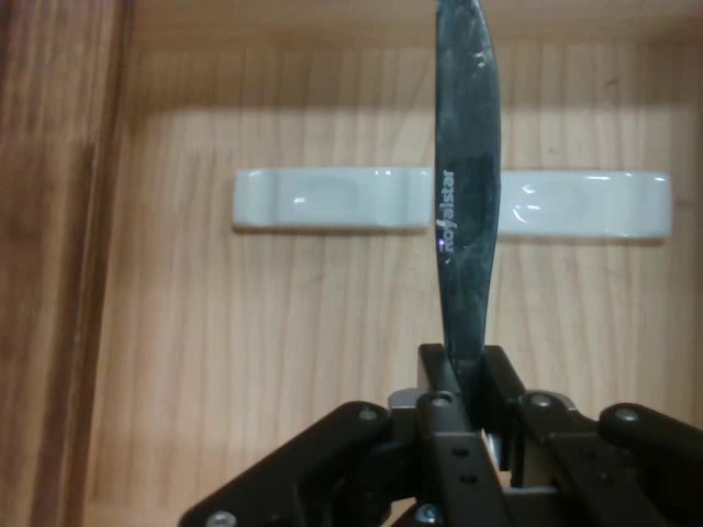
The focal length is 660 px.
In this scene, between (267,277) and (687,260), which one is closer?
(687,260)

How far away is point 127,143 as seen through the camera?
1.377 feet

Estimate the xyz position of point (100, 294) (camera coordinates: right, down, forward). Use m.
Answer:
(-0.148, 0.019, 0.392)

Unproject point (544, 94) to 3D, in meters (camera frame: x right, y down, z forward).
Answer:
(0.107, -0.094, 0.372)

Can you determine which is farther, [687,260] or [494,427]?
[687,260]

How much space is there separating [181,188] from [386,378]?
171mm

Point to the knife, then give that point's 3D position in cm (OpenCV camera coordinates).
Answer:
[467,210], at (2.9, -1.3, 16.9)

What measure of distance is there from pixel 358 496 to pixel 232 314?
276 mm

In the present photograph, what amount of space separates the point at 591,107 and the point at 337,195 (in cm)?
14.8

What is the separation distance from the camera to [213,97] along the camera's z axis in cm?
41.4

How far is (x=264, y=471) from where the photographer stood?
113 mm

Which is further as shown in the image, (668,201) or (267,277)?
(267,277)

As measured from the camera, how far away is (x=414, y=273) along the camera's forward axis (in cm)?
37.5

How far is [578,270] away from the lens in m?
0.358

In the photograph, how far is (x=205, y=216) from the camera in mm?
406

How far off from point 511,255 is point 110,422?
25.5cm

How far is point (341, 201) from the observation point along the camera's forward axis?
386 mm

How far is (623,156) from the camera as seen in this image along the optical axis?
14.17 inches
